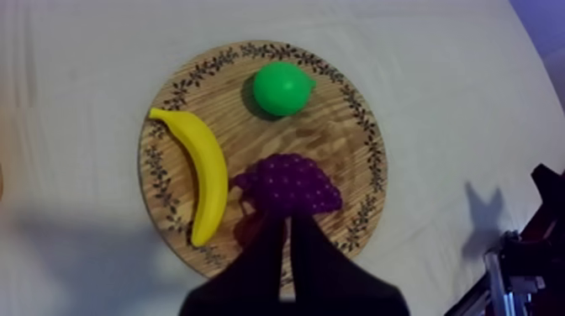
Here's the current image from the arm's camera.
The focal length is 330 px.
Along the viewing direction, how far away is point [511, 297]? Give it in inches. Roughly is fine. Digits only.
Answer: 18
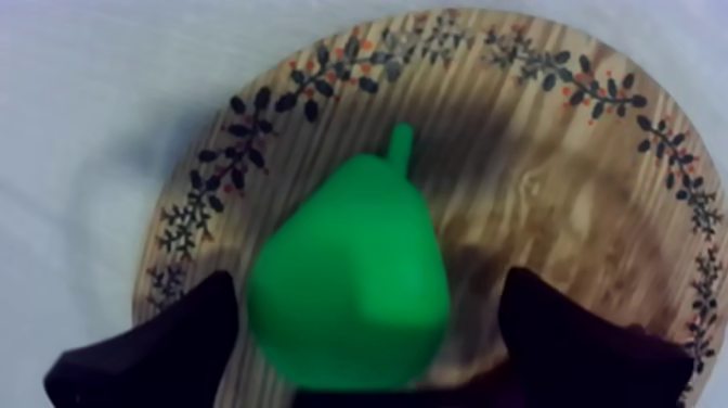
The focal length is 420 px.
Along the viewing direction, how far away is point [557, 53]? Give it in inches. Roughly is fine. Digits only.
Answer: 6
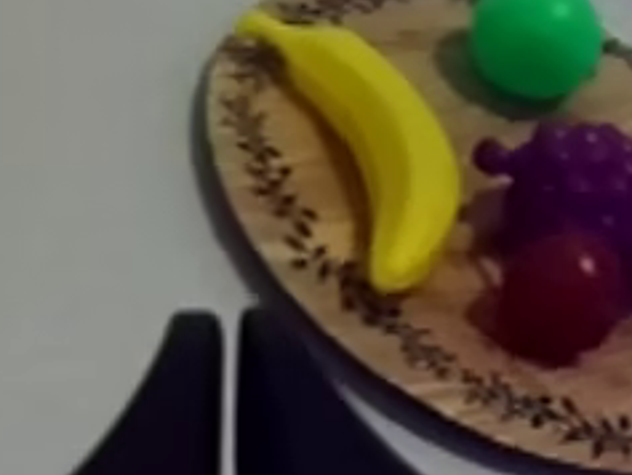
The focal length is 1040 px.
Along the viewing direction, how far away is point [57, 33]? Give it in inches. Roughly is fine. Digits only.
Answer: 19
